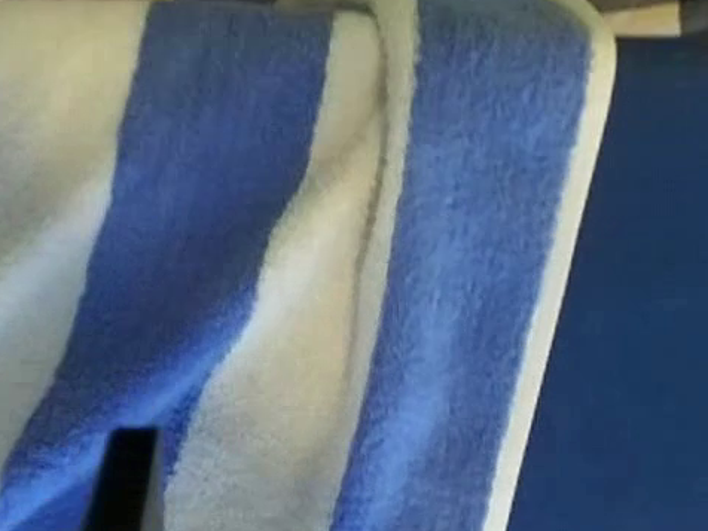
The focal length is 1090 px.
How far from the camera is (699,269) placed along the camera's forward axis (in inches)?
16.47

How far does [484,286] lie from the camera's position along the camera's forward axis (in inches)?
16.21

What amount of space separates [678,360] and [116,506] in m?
0.331

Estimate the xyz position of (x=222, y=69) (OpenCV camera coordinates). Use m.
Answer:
(-0.049, -0.072, 0.401)

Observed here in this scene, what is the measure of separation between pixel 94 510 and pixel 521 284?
301 mm

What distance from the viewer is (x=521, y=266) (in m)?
0.413

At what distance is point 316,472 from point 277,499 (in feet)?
0.060

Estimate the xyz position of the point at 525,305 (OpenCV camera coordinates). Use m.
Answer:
(0.063, 0.015, 0.416)

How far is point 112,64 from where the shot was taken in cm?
40.1

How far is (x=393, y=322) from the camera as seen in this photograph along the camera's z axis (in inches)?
16.05

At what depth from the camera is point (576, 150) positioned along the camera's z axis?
0.404 meters

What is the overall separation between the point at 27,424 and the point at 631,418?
0.755 ft

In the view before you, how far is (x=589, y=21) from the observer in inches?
16.30

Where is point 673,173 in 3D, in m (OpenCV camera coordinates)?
(0.115, -0.033, 0.412)

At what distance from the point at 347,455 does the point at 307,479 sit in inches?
0.70

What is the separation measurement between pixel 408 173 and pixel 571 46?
0.236ft

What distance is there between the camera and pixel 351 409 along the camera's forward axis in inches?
16.20

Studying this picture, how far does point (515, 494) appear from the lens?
16.90 inches
